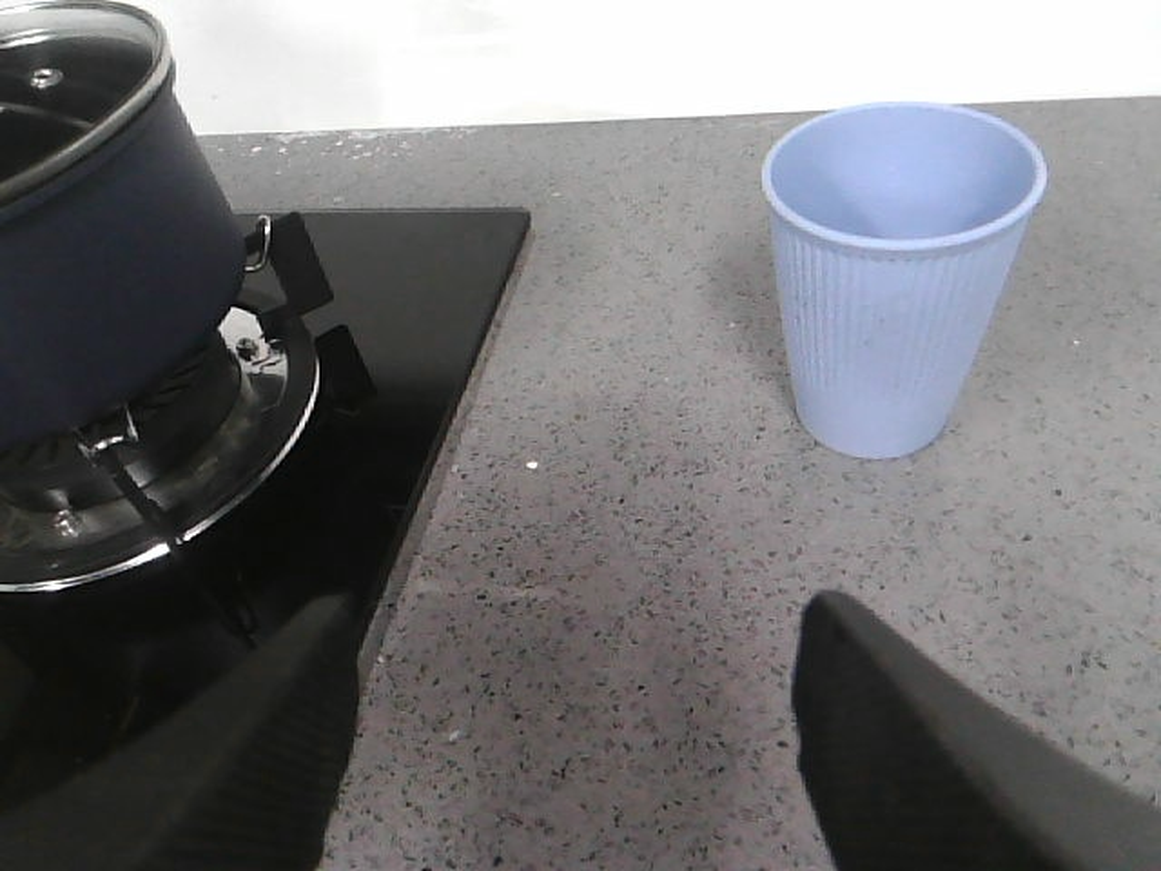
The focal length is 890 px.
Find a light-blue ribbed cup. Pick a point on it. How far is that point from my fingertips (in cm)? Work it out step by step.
Where the fingertips would meet: at (592, 657), depth: about 11.7 cm
Light-blue ribbed cup: at (900, 200), depth: about 29.5 cm
Ahead = object depth - fingertip depth = 29.5 - 11.7 = 17.8 cm
Right of the fingertips: about 10.3 cm
Down from the fingertips: about -10.3 cm
Straight-line distance = sqrt(ahead^2 + right^2 + down^2) = sqrt(17.8^2 + 10.3^2 + (-10.3)^2) = 23.0 cm
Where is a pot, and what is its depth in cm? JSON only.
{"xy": [122, 249], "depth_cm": 28.6}
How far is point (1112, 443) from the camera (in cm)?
32.2
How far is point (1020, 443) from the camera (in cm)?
32.7
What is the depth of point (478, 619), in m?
0.31
